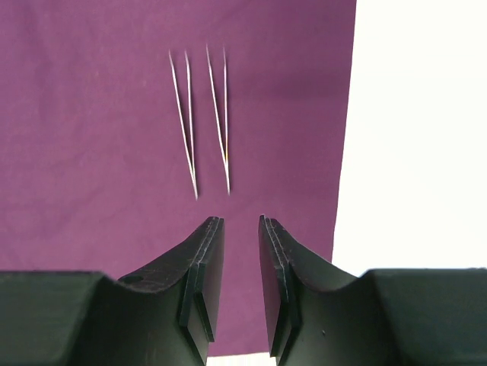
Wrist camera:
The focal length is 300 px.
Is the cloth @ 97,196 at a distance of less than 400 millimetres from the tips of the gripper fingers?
yes
